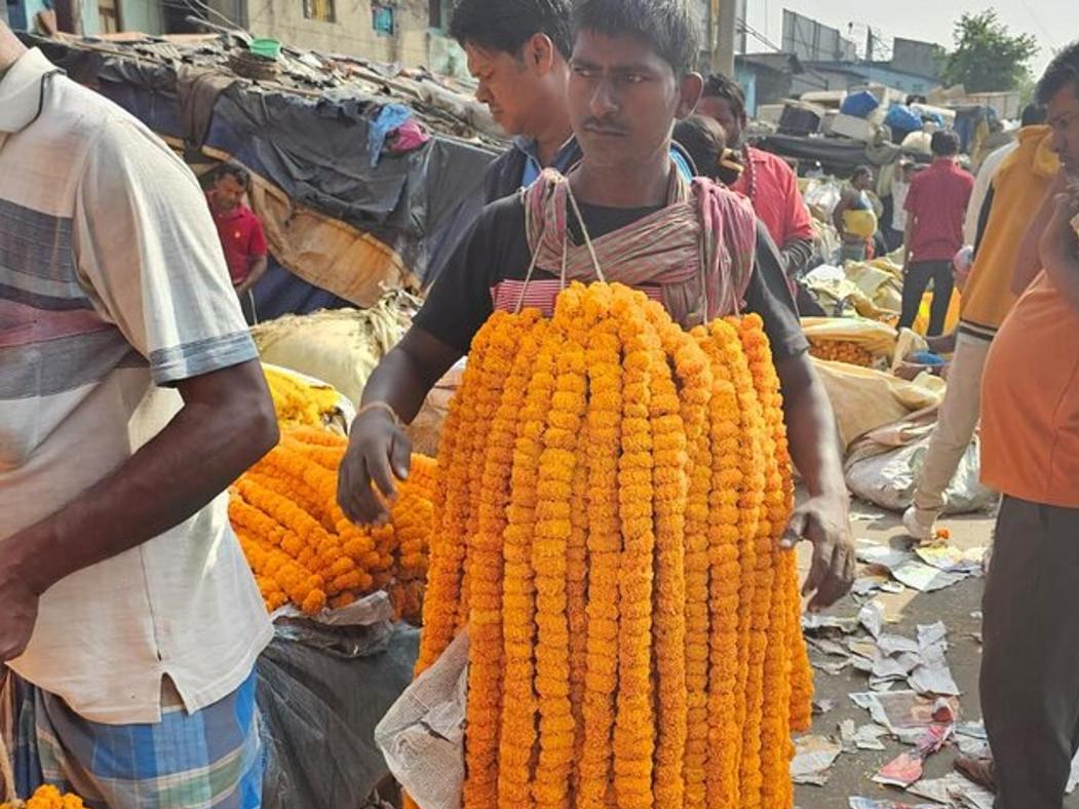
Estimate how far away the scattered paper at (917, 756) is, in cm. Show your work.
Edge pixels: (885, 785), (953, 725)
Physical span ≈ 29.8 cm
Span in pixels = √((953 − 885)² + (785 − 725)²) = 91 px
Focal length ≈ 960 px
Depth = focal length × physical span ÷ span in pixels = 960 × 29.8 ÷ 91 = 314.4 cm
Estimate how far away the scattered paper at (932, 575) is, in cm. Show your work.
Edge pixels: (890, 566), (955, 583)
Physical span ≈ 32.7 cm
Span in pixels = √((955 − 890)² + (583 − 566)²) = 67 px
Depth = focal length × physical span ÷ span in pixels = 960 × 32.7 ÷ 67 = 468.5 cm
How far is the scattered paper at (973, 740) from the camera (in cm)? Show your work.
Edge pixels: (952, 739), (987, 739)
Physical span ≈ 11.8 cm
Span in pixels = 987 − 952 = 35 px
Depth = focal length × physical span ÷ span in pixels = 960 × 11.8 ÷ 35 = 323.7 cm
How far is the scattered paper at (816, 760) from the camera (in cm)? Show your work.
Edge pixels: (817, 734), (817, 785)
Physical span ≈ 17.1 cm
Span in pixels = 785 − 734 = 51 px
Depth = focal length × physical span ÷ span in pixels = 960 × 17.1 ÷ 51 = 321.9 cm
